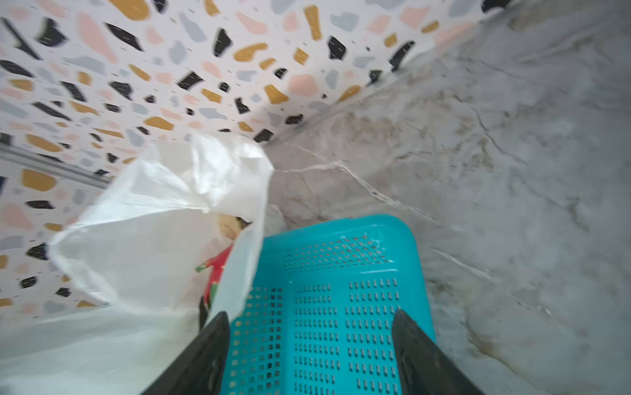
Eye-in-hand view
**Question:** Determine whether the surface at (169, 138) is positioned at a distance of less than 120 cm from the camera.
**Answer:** yes

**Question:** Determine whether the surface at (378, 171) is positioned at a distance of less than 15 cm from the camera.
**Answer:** no

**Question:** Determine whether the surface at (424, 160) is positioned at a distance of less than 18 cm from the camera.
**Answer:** no

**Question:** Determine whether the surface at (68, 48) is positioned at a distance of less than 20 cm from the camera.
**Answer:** no

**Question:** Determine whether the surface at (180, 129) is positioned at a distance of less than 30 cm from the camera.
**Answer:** no

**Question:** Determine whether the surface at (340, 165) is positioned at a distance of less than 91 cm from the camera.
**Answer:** yes

